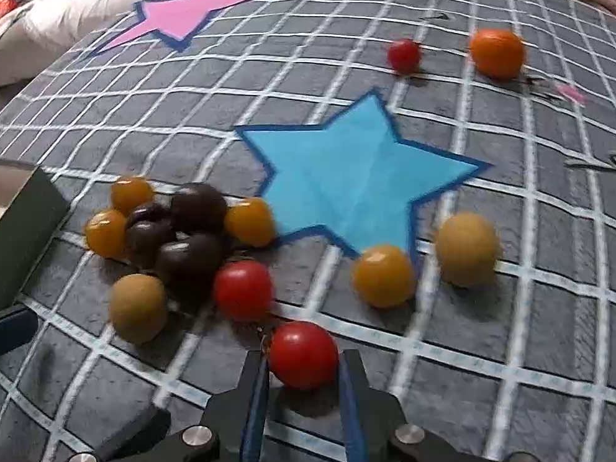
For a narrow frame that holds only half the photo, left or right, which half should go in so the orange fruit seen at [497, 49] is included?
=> right
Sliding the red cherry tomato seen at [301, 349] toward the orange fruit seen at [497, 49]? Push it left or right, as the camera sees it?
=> right
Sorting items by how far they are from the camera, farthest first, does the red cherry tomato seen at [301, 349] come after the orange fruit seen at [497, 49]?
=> yes
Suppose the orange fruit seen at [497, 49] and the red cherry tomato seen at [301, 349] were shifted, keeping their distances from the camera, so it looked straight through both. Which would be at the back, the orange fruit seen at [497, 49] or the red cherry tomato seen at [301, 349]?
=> the orange fruit
